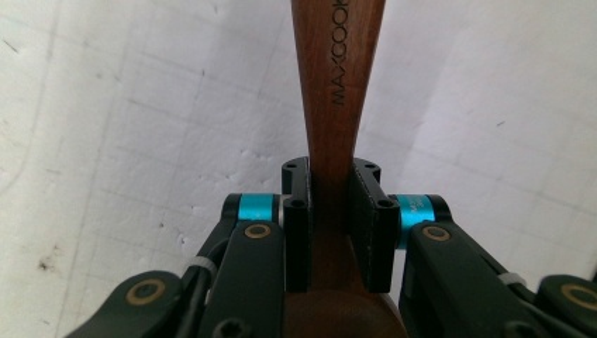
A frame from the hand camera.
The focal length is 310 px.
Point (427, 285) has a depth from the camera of 6.0 centimetres.
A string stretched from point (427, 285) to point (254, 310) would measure 3.5 centimetres.
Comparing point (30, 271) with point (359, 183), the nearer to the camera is point (359, 183).
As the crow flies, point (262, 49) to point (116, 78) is 5.8 centimetres.
